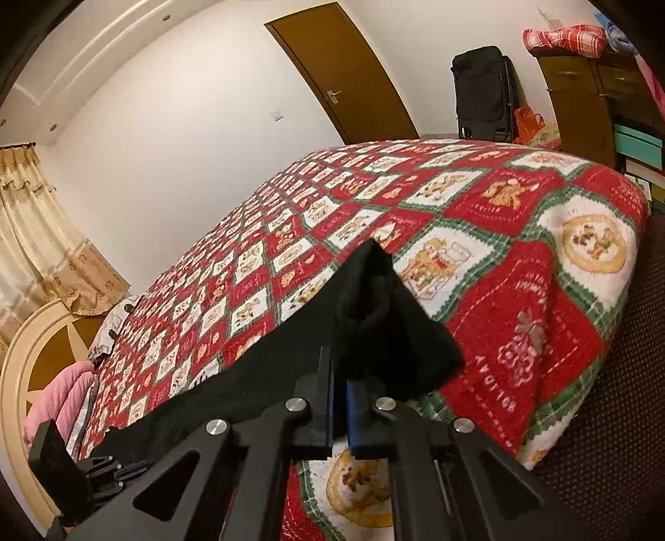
closer: the spot at (175, 308) or the spot at (129, 223): spot at (175, 308)
depth to the spot at (204, 274) (mm): 751
depth at the spot at (296, 246) (mm): 463
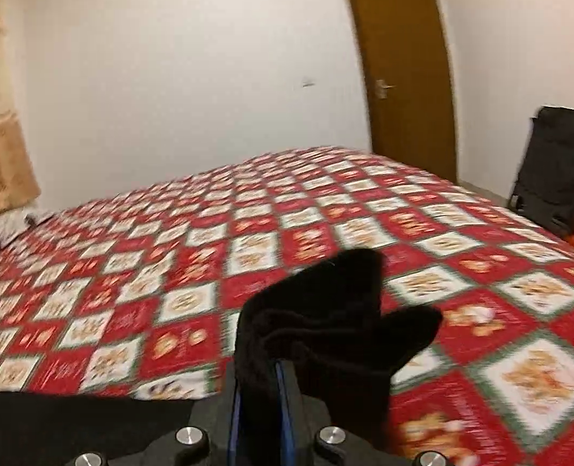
closer: the spot at (415, 248) or the spot at (232, 84): spot at (415, 248)
depth to the spot at (231, 279) (mm): 472
depth at the spot at (28, 184) (mm): 1554
